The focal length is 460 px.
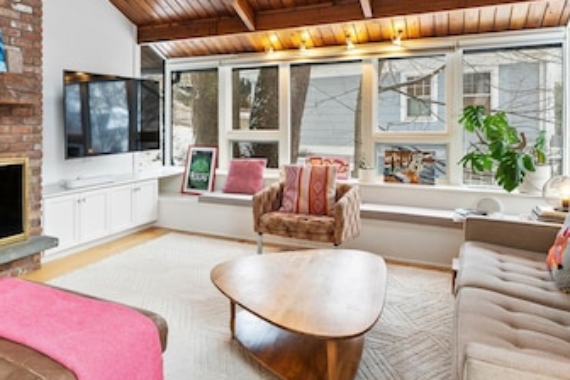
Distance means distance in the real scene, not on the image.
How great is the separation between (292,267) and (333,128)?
2798 millimetres

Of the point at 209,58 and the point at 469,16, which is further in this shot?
the point at 209,58

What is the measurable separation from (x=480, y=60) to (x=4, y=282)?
4633mm

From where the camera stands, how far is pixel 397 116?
5149 mm

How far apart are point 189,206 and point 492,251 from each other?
10.7ft

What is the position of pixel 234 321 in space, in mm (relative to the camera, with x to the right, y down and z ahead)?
(-325, 761, 2843)

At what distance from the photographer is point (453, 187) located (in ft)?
16.2

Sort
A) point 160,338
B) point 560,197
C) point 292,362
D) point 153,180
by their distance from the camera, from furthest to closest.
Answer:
point 153,180, point 560,197, point 292,362, point 160,338

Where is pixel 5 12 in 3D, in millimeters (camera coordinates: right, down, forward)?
(-2169, -1368, 3083)

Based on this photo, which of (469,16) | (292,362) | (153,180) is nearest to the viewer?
(292,362)

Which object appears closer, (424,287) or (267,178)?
(424,287)

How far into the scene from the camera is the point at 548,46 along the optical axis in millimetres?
4640

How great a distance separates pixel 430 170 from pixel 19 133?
13.1 feet

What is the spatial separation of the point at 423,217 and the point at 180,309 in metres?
2.40

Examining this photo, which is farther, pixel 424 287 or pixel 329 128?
pixel 329 128

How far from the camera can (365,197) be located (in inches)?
203

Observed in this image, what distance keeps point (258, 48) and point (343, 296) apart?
3.77m

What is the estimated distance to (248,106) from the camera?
572cm

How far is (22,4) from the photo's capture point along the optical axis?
10.6ft

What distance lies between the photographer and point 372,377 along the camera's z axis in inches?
100

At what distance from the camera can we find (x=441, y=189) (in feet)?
16.0

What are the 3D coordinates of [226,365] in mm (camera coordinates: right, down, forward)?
(-332, 896, 2519)

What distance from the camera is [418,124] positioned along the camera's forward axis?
5.08 meters
